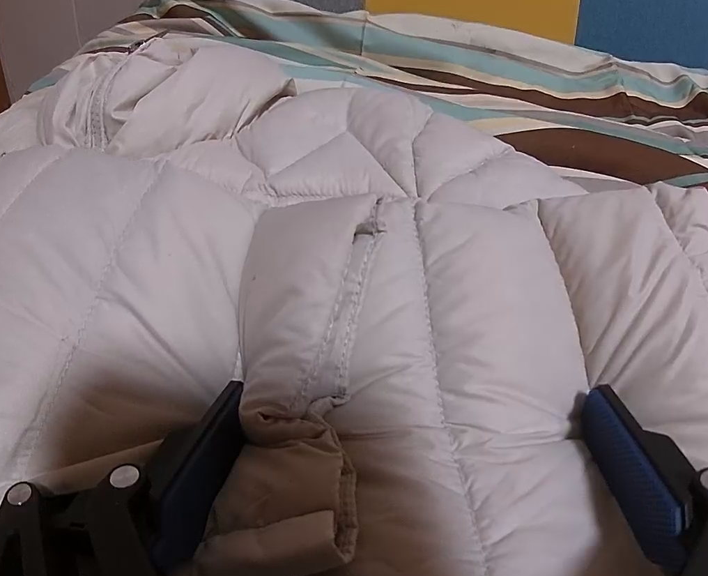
### does point x=291, y=334 sit closer to the lens than point x=565, y=14 does
Reply YES or NO.
YES

### Please report the distance between the lens and point x=488, y=187. A rough figure will do. Write numbers in words.
One hundred fifty-seven millimetres

### From the camera, how far is point x=311, y=415? A rough figure will do. Write numbers in words.
Ninety-three millimetres

### Guess how far point x=227, y=328 is from the lens. A rough figure will do. Write numbers in words.
One hundred fourteen millimetres

### What's the distance from my viewpoint to point x=136, y=136? A rough figure will do. Write numbers in words.
One hundred seventy-four millimetres

